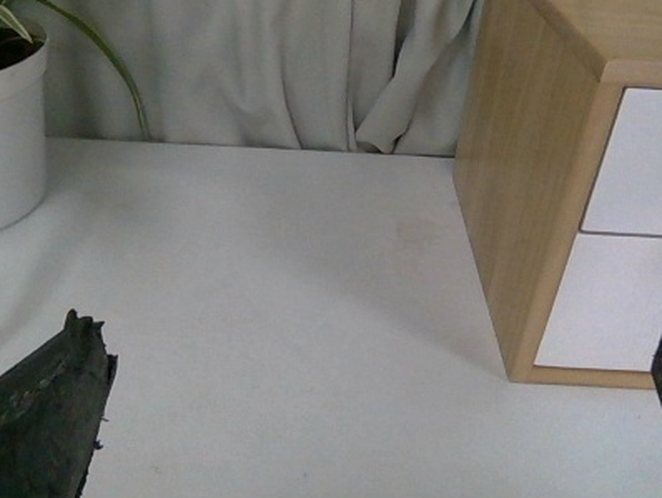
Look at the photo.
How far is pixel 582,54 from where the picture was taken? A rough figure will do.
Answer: around 329mm
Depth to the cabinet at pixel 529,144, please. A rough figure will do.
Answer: around 408mm
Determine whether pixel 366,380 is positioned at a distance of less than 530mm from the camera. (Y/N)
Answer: Y
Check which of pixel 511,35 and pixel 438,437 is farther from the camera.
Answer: pixel 511,35
